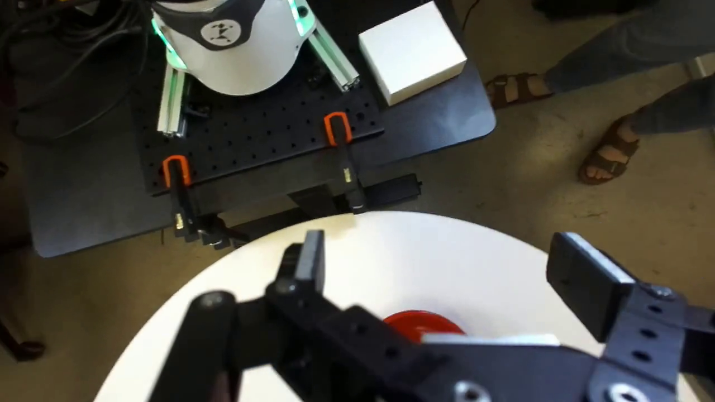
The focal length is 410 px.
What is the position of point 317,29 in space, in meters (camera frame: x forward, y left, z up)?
(0.504, 0.053, 0.213)

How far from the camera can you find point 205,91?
1.725 ft

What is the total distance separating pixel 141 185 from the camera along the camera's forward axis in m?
0.52

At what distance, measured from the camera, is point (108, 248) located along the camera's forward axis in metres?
1.44

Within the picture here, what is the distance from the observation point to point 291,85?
522 mm

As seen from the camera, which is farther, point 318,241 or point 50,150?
point 50,150

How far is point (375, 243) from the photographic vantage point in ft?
2.01

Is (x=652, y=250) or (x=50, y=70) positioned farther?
(x=652, y=250)

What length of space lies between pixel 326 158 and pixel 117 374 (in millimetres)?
450

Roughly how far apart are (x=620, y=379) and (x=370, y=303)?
0.54 metres

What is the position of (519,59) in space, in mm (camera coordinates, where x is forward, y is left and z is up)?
(1413, -549, 494)

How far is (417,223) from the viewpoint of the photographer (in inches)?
24.15

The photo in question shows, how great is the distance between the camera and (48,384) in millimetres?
1375

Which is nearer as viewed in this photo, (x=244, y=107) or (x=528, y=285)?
(x=244, y=107)

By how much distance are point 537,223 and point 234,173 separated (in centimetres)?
110.4

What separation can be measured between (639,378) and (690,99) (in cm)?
122.6

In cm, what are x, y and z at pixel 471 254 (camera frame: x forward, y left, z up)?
(59.8, -16.3, -7.5)

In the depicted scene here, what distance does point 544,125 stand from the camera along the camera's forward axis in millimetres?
1388

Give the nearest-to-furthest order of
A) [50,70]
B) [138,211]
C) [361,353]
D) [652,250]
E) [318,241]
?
[361,353], [318,241], [138,211], [50,70], [652,250]

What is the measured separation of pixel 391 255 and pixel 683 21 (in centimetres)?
71.6

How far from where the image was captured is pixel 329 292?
1.985 feet

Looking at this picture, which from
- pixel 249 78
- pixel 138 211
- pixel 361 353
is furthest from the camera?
pixel 138 211

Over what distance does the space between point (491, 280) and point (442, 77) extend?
29.2 centimetres
